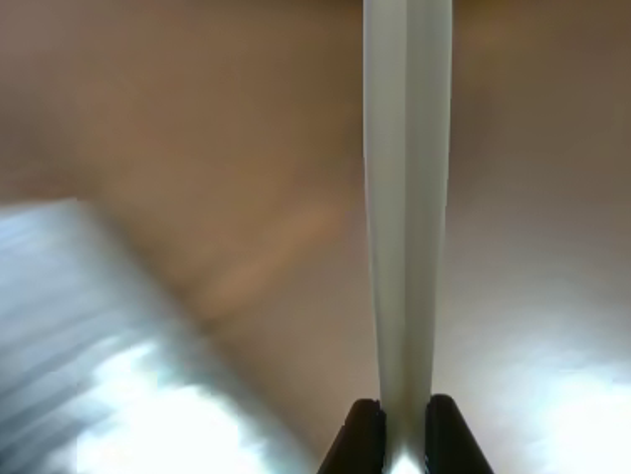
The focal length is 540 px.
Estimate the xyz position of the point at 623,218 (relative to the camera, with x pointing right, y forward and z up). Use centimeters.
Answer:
(12.3, 20.2, 0.7)

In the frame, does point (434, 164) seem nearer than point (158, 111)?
Yes

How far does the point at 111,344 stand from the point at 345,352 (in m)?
0.118

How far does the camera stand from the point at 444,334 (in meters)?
0.239

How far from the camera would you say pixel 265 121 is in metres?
0.247

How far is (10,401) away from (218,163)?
0.192m

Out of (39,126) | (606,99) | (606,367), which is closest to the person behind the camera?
(606,99)

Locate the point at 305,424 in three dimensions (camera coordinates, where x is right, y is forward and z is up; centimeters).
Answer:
(-0.4, 27.6, -9.4)

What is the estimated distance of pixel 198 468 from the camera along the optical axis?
293 millimetres

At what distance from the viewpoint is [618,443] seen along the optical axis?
0.222 m

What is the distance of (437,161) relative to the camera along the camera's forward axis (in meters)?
0.225

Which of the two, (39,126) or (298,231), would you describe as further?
(39,126)

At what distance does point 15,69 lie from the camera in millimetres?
288

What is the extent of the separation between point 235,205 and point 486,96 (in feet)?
0.406

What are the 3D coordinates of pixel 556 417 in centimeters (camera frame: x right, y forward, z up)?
(10.7, 22.9, -8.1)

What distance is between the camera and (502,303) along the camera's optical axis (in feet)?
0.744

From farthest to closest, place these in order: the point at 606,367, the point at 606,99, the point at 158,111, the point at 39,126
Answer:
the point at 39,126
the point at 158,111
the point at 606,367
the point at 606,99

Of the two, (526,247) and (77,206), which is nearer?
(526,247)

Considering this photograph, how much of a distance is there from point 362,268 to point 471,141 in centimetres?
7.4

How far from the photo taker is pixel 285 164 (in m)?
0.248

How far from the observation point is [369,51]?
0.736ft

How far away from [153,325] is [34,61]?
0.141 meters

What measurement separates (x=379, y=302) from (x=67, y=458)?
7.91 inches
